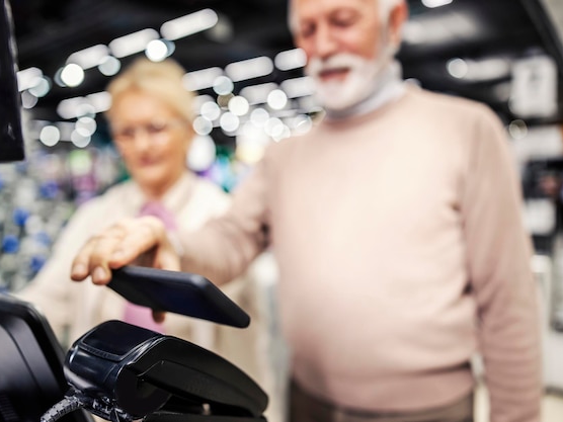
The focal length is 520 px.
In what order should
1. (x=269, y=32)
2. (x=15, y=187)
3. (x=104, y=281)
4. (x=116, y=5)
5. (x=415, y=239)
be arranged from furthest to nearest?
(x=269, y=32) > (x=116, y=5) > (x=15, y=187) > (x=415, y=239) > (x=104, y=281)

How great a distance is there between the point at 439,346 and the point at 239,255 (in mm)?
477

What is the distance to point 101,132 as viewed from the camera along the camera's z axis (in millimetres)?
18605

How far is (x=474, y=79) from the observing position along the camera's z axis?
1418 cm

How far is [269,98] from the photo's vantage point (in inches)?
632

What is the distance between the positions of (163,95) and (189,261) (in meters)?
0.58

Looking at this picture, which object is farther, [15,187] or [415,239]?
[15,187]

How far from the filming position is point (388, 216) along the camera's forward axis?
3.63 feet

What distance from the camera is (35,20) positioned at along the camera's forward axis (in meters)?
7.12

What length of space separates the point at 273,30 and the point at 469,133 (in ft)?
28.2

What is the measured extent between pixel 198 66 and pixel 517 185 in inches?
468

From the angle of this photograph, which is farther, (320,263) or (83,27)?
(83,27)

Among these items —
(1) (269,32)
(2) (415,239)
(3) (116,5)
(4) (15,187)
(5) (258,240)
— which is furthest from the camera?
(1) (269,32)

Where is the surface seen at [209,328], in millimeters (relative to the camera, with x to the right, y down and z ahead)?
(-157, 255, 1131)

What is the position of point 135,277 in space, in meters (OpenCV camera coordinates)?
(-0.17, 0.08, 0.61)

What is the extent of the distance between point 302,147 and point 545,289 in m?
3.31

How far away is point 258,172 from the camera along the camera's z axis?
1.34 meters

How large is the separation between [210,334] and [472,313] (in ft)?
1.86

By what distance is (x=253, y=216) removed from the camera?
4.22ft

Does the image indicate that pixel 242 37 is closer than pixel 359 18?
No

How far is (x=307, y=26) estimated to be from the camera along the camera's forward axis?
3.82ft

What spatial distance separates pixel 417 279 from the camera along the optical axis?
109 cm

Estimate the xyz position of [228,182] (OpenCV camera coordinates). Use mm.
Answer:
(-1223, -652, 11990)
